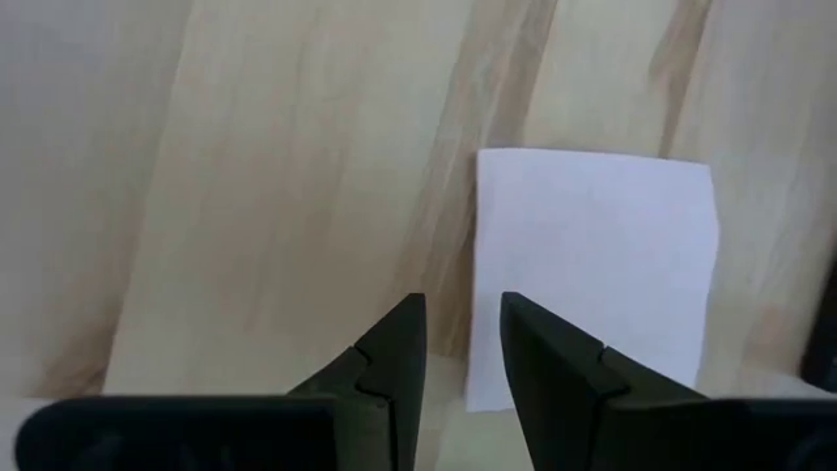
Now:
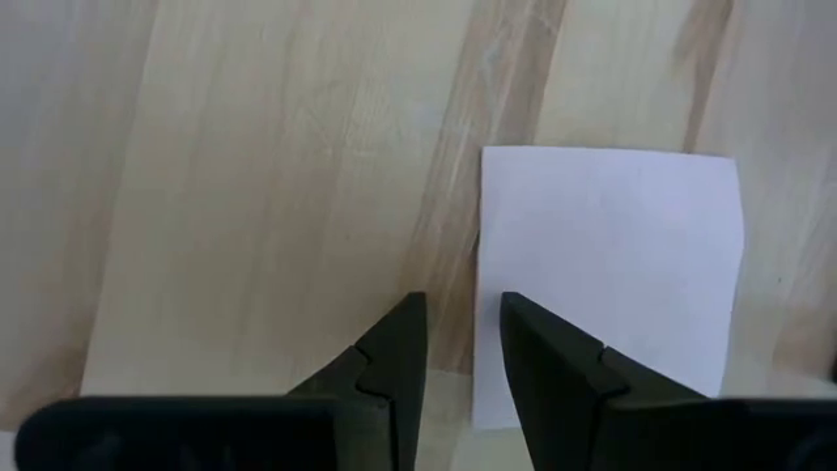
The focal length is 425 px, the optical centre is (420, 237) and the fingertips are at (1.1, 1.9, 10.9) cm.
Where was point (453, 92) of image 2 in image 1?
[447, 102]
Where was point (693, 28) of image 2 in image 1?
[668, 47]
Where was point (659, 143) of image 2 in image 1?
[638, 148]
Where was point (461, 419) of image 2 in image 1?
[452, 398]
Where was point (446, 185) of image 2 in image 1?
[440, 185]
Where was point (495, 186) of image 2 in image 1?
[490, 187]
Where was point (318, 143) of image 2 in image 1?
[326, 149]
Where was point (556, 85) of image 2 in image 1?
[541, 97]
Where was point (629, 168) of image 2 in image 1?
[613, 172]
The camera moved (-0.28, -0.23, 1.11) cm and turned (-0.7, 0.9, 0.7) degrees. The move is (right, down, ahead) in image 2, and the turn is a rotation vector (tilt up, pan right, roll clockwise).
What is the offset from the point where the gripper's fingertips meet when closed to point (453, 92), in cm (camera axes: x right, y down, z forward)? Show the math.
In image 1: (447, 102)
Lens distortion: small
Corrected for the turn = (447, 102) rotated by (0.7, -0.9, -0.7) degrees = (439, 96)
Disparity in x = 439 − 453 = -14 px
Pixels from centre = 439 − 420 = 19 px
Depth = (focal length × move right − pixels from centre × move ahead) / disparity = (425 × (-0.28) − 19 × 1.11) / (-14) = (-119 − 21.09) / (-14) = -140.09 / (-14) = 10.0 cm
Right of the camera = (x − centre x) × depth / focal length = (453 − 420) × 10.0 / 425 = 0.8 cm
Down from the camera = (y − centre y) × depth / focal length = (92 − 237) × 10.0 / 425 = -3.4 cm
Offset = (right, down, depth) − fingertips = (0.8, -3.4, 10.0) − (1.1, 1.9, 10.9) = (-0.3, -5.3, -0.9) cm
Between the fingers? no
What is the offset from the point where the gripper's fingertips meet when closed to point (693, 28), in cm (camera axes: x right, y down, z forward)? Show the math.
In image 1: (668, 47)
Lens distortion: small
Corrected for the turn = (668, 47) rotated by (0.7, -0.9, -0.7) degrees = (658, 39)
Disparity in x = 658 − 693 = -35 px
Pixels from centre = 658 − 420 = 238 px
Depth = (focal length × move right − pixels from centre × move ahead) / disparity = (425 × (-0.28) − 238 × 1.11) / (-35) = (-119 − 264.18) / (-35) = -383.18 / (-35) = 10.9 cm
Right of the camera ≈ 7.1 cm
Down from the camera ≈ -5.5 cm
Offset = (right, down, depth) − fingertips = (7.1, -5.5, 10.9) − (1.1, 1.9, 10.9) = (6.0, -7.4, 0.0) cm
Between the fingers? no
